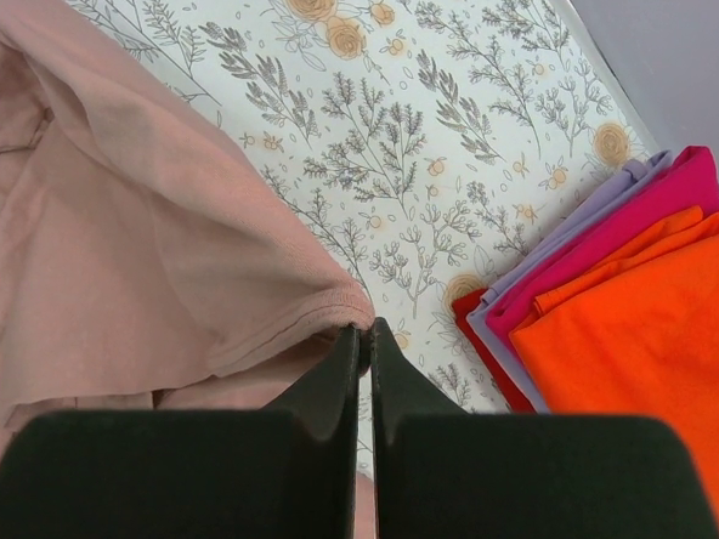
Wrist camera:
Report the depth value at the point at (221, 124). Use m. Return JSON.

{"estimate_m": 0.335}

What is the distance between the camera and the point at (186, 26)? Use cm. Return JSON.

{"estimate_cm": 33.0}

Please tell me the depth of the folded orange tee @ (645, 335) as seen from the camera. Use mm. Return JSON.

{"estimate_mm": 310}

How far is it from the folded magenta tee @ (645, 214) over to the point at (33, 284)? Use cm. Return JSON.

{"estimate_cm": 38.4}

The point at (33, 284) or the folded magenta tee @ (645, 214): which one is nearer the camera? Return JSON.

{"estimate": "point at (33, 284)"}

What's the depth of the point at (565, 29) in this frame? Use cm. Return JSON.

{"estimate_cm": 41.3}

